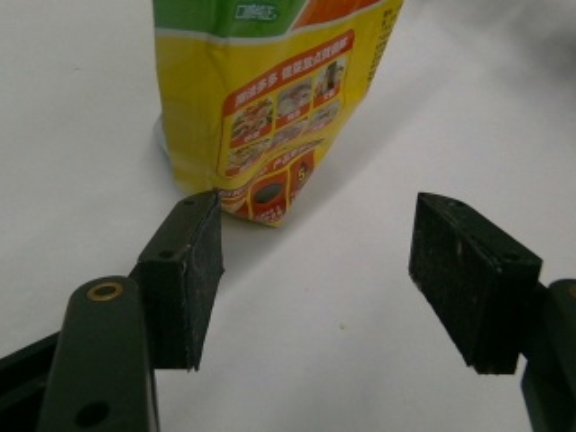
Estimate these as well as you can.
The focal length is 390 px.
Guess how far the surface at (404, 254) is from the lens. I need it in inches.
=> 8.0 inches
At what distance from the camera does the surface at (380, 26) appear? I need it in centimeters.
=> 12.8 centimeters
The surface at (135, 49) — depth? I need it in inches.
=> 8.1 inches
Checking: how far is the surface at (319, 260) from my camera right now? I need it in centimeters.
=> 18.6 centimeters
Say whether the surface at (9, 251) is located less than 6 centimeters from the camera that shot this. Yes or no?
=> No
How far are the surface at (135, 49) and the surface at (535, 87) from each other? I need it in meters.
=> 0.291 meters
